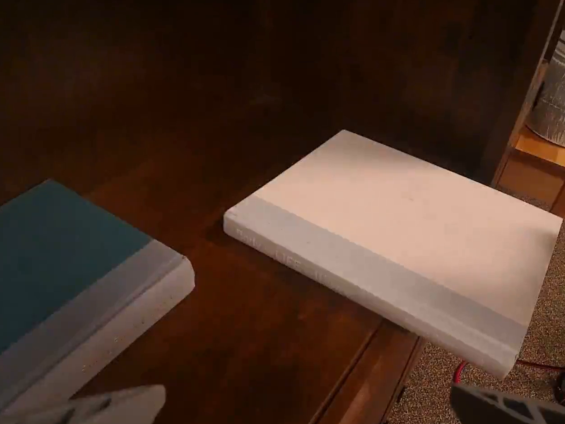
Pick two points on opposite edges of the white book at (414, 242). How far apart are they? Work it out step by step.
Real size ≈ 23.5 cm
Opposite edges: (275, 178), (536, 299)
Apparent size = √((536 - 275)² + (299 - 178)²) = 288 px
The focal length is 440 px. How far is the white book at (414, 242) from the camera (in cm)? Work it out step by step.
Depth = focal length × real size / apparent size = 440 × 23.5 / 288 = 35.9 cm
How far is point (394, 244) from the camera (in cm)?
34.2
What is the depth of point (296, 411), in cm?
25.9
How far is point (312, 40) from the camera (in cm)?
48.4
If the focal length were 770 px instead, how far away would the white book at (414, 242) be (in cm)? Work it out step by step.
Depth = focal length × real size / apparent size = 770 × 23.5 / 288 = 62.8 cm
